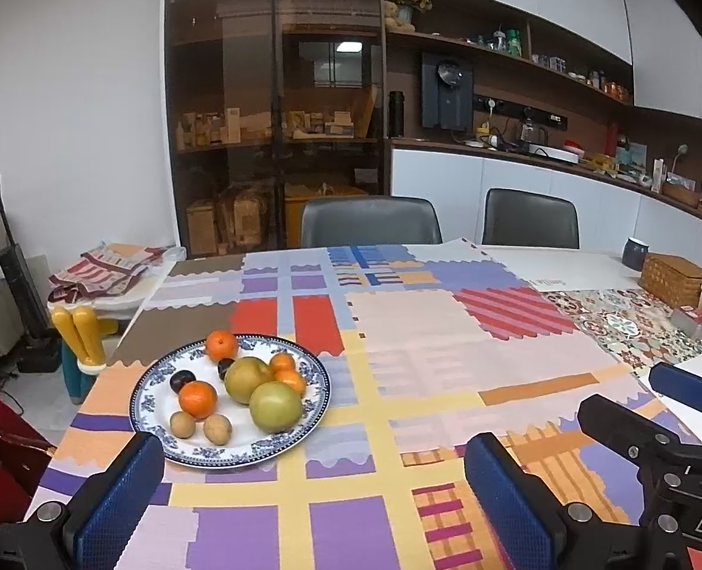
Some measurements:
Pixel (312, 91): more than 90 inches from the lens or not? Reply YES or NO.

NO

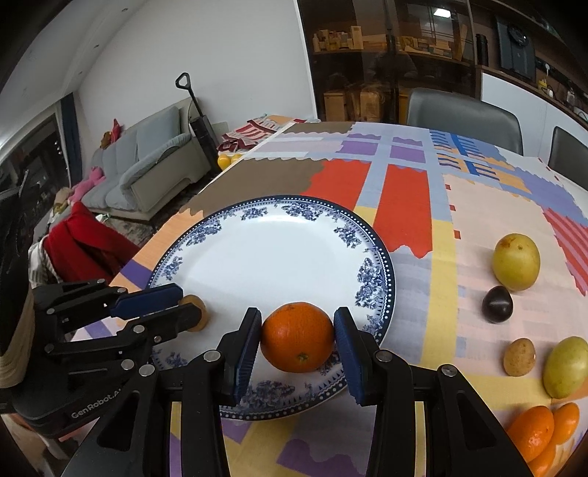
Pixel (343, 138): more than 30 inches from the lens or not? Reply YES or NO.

NO

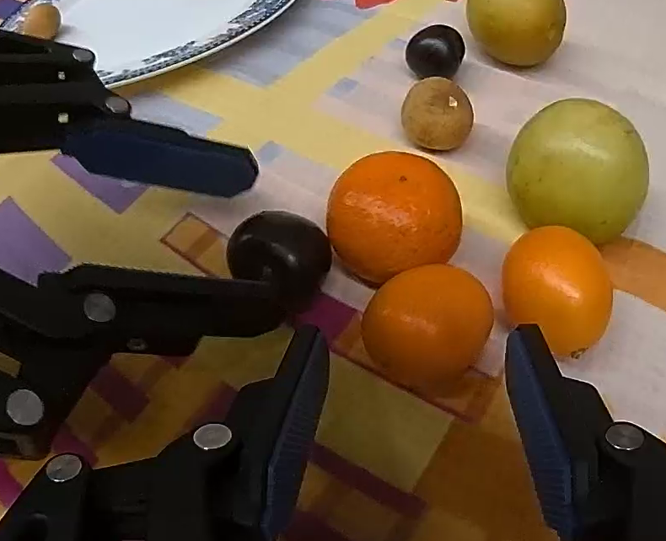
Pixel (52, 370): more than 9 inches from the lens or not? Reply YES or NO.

NO

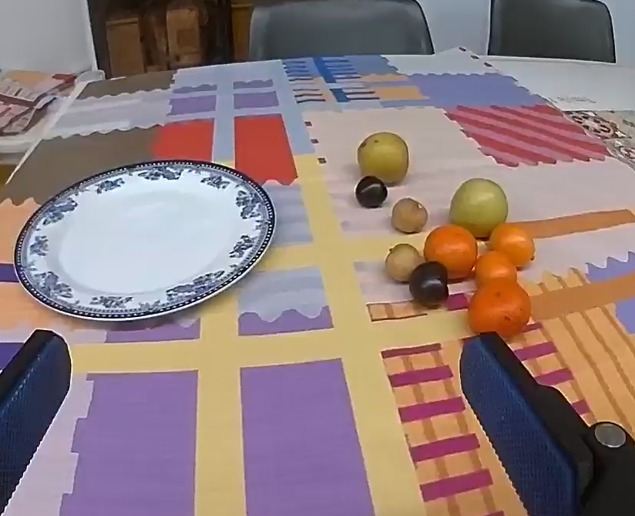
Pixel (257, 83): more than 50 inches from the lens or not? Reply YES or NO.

NO

